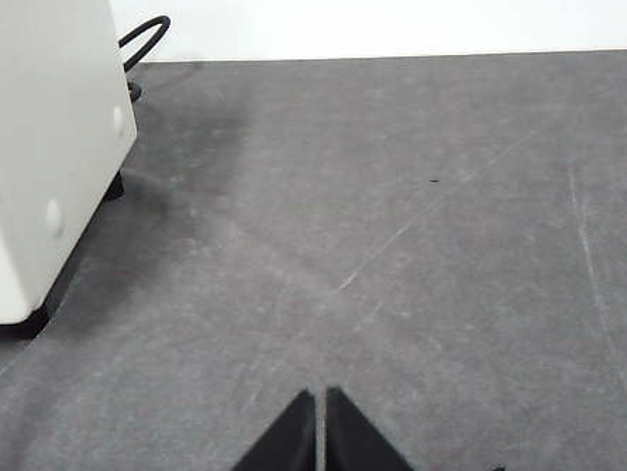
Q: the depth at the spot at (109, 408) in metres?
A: 0.276 m
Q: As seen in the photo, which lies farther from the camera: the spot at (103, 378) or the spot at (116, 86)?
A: the spot at (116, 86)
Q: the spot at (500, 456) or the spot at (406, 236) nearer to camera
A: the spot at (500, 456)
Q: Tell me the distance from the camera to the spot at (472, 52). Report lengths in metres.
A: 0.676 m
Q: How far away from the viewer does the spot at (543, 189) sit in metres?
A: 0.428 m
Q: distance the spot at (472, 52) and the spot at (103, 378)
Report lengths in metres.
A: 0.532 m
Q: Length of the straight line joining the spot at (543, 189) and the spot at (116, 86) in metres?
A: 0.286 m
